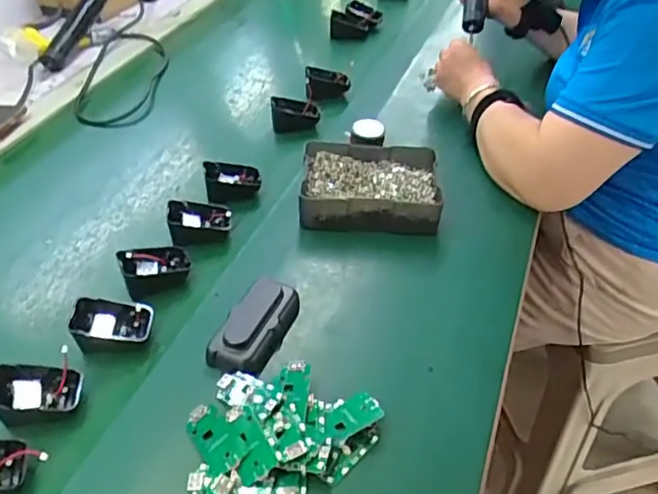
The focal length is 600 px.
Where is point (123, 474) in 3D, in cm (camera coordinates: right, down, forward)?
(-16.2, 17.9, 47.5)

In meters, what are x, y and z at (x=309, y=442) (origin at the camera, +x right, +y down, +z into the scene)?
(-0.015, 0.151, 0.462)

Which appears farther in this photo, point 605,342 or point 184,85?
point 184,85

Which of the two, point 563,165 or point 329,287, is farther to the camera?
point 563,165

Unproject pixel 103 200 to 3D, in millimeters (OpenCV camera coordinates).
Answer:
(-276, -57, 749)

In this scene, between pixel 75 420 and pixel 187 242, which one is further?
pixel 187 242

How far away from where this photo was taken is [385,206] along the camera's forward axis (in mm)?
662

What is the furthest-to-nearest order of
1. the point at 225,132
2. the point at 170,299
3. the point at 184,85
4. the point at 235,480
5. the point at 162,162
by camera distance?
the point at 225,132
the point at 184,85
the point at 162,162
the point at 170,299
the point at 235,480

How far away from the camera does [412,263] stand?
663 mm

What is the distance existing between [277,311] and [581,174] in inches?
15.12

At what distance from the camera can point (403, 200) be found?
2.265 ft

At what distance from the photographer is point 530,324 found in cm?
87.4

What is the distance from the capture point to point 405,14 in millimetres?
1211

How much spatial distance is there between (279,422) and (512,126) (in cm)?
46.1

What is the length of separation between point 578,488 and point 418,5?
3.186 ft

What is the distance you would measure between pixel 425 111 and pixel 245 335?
0.491 metres

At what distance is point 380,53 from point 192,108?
1.558ft

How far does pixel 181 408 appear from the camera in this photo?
520 millimetres

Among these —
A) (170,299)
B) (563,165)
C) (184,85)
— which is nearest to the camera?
(170,299)

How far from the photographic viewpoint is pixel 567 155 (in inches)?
26.98

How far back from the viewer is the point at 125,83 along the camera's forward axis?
40.42 inches

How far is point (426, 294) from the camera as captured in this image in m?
0.648

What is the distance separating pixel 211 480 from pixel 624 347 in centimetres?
67.2
